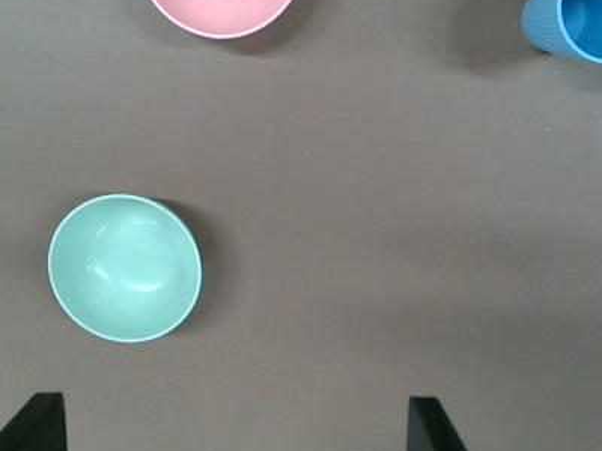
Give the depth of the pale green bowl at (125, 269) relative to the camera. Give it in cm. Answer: Approximately 55.7 cm.
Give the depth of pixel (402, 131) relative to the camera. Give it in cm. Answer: Approximately 52.5 cm.
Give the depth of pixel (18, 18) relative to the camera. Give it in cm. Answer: Approximately 50.1 cm.
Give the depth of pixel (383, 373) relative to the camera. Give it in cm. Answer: Approximately 58.2 cm.
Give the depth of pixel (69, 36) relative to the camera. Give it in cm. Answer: Approximately 50.5 cm.
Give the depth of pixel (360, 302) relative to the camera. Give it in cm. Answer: Approximately 56.5 cm.
